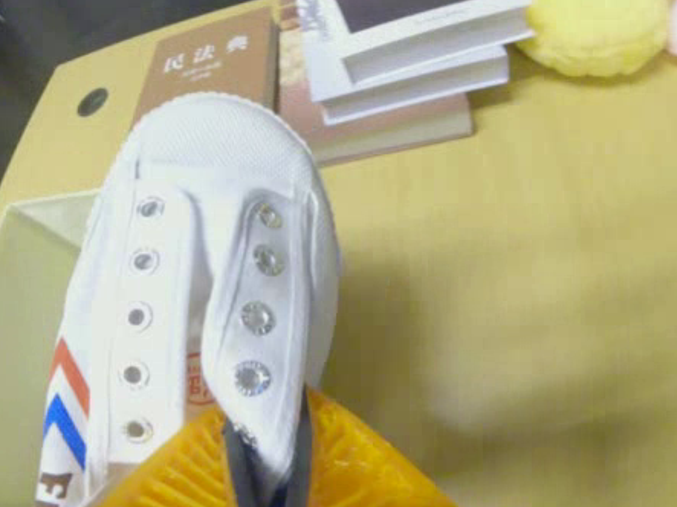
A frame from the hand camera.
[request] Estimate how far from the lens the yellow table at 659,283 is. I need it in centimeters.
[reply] It's roughly 32.5 cm from the lens.
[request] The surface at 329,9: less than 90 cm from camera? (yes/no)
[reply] yes
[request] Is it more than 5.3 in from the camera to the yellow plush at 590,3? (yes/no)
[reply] yes
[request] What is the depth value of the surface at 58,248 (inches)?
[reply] It's roughly 13.6 in from the lens.
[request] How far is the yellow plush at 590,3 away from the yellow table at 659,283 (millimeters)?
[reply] The distance is about 261 mm.
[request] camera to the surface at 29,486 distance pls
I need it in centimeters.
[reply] I'd say 28.5 cm.
